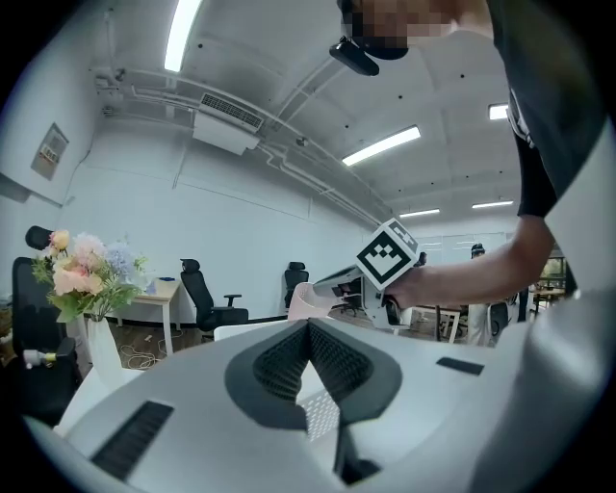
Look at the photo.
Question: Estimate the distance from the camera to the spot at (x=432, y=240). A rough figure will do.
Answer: 4.1 meters

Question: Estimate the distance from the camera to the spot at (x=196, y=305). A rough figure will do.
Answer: 1.3 meters

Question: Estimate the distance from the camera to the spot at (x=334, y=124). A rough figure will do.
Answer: 2.2 meters

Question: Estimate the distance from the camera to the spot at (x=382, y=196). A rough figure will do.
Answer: 4.7 meters

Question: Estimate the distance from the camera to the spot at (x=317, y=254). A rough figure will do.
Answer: 3.4 meters

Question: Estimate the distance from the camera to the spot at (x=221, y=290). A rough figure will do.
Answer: 2.1 meters

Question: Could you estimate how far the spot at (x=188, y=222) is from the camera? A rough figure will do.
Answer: 1.8 meters

